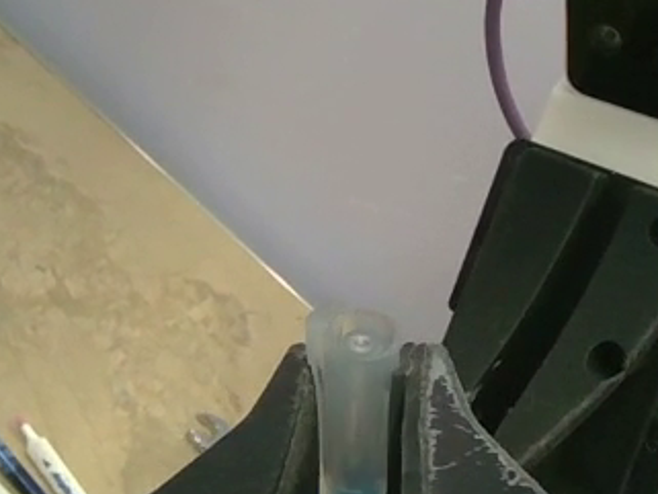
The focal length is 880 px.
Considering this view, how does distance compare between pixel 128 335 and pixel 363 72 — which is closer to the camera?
pixel 128 335

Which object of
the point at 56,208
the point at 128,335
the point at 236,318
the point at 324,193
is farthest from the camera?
the point at 324,193

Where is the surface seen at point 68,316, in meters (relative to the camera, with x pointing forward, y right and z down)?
(0.621, -0.175, 0.047)

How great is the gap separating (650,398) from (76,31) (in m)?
0.775

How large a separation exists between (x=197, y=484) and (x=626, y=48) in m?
0.164

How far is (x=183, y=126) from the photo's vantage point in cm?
86.4

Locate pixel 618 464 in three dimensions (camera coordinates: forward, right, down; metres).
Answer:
(0.203, 0.068, 0.051)

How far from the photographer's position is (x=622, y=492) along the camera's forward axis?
205 mm

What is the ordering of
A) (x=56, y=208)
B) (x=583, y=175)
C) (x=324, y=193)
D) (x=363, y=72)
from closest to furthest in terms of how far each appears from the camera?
(x=583, y=175) < (x=56, y=208) < (x=363, y=72) < (x=324, y=193)

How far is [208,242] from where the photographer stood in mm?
790

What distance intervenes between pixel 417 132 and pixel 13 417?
1.375 ft

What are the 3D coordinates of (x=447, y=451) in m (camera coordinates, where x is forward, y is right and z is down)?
(0.102, 0.014, 0.024)

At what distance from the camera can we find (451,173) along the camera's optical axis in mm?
796

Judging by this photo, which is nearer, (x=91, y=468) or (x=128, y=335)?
(x=91, y=468)

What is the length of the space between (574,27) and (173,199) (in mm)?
620

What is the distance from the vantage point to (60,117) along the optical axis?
2.542 feet

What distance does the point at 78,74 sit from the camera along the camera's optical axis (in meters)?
0.880

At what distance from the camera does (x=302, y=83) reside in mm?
812

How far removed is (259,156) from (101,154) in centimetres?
14.7

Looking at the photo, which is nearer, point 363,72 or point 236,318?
point 236,318

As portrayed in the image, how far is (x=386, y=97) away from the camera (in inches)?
31.12

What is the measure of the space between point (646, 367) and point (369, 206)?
63.5 cm

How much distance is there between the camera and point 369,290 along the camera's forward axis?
2.825 feet
